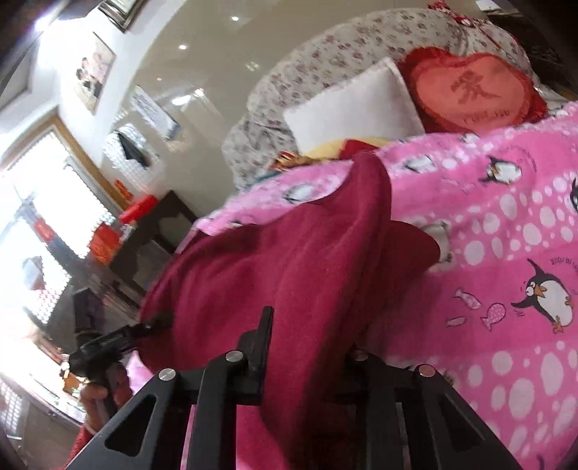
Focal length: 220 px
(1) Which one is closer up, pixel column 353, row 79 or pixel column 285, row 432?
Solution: The closer one is pixel column 285, row 432.
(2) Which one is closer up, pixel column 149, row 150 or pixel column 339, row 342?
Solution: The closer one is pixel column 339, row 342.
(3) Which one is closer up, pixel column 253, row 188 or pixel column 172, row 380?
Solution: The closer one is pixel column 172, row 380.
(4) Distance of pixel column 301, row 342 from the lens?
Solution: Maybe 7.8 centimetres.
